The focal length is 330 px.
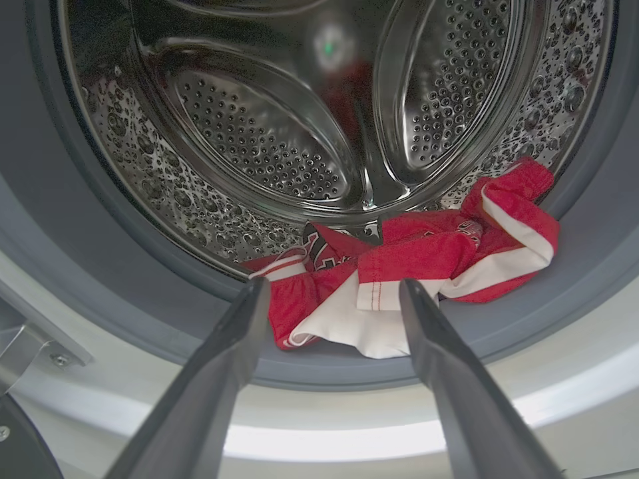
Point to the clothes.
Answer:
(407,266)

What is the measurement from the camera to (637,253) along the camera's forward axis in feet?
0.455

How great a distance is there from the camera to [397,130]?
44.7 centimetres

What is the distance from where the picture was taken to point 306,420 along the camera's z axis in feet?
0.741

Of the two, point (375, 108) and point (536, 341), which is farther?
point (375, 108)

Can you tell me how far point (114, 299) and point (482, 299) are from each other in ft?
0.680

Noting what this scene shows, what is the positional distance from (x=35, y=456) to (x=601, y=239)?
30.9 cm

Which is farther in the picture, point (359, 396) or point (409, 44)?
point (409, 44)

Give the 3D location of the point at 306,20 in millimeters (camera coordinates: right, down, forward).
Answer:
(-14, -241, 367)

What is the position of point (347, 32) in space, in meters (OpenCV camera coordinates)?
(0.031, -0.232, 0.371)

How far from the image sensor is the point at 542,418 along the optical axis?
0.195m

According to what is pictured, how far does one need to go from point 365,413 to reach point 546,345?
129mm

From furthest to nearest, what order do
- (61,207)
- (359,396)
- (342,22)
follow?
(342,22)
(359,396)
(61,207)

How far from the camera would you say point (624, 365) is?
17.4 centimetres

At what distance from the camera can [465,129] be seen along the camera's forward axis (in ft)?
1.444

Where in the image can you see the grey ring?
[614,219]

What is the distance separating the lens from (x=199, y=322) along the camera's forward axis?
0.200 metres

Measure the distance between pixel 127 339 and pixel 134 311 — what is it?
23 millimetres

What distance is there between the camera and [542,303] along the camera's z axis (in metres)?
0.167

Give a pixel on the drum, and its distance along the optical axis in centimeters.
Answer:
(287, 120), 43.9 centimeters
